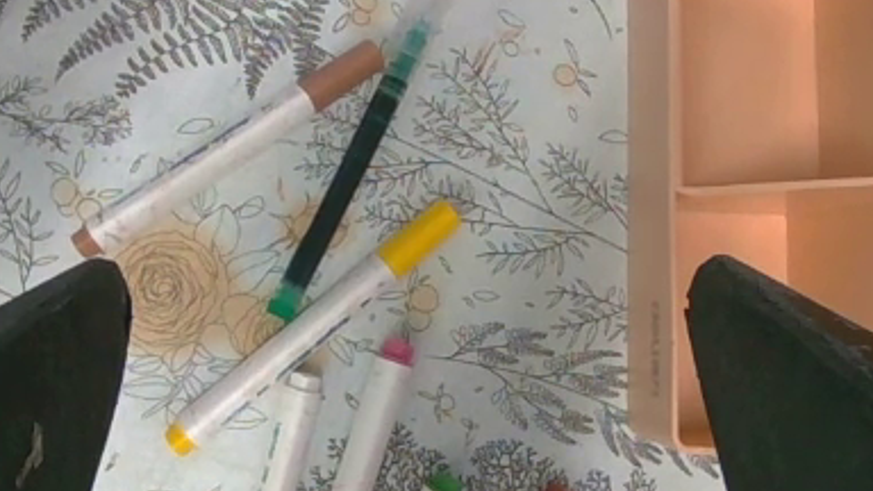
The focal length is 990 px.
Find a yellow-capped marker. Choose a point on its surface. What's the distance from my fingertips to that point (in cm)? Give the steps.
Where the fingertips would meet: at (406, 280), depth ~ 14.9 cm
Yellow-capped marker: at (412, 244), depth ~ 34.0 cm
Forward = object depth - fingertip depth = 34.0 - 14.9 = 19.1 cm
Right of the fingertips ~ 0.1 cm
Down from the fingertips ~ 1.1 cm
Straight-line distance = sqrt(forward**2 + right**2 + down**2) = sqrt(19.1**2 + 0.1**2 + 1.1**2) = 19.1 cm
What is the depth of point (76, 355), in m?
0.127
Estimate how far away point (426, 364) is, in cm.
34.4
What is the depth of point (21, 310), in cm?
11.8
